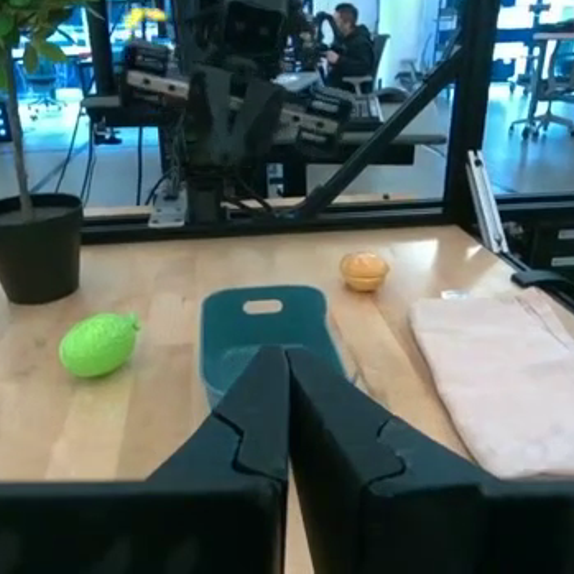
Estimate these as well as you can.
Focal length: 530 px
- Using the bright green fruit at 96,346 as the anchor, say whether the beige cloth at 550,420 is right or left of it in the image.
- Right.
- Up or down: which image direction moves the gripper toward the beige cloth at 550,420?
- Down.
